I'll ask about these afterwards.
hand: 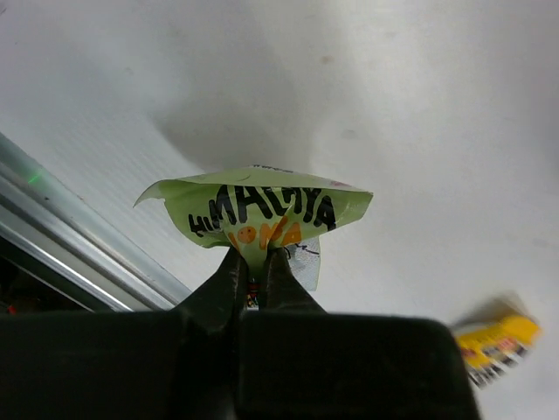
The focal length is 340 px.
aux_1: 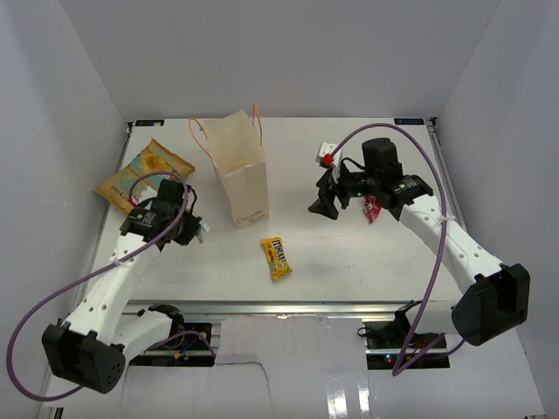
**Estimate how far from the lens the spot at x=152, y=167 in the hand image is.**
16.2 cm

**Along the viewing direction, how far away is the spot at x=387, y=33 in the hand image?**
12.7 cm

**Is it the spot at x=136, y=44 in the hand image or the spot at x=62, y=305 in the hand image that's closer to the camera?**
the spot at x=136, y=44 in the hand image

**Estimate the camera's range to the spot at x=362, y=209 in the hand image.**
12.3 cm

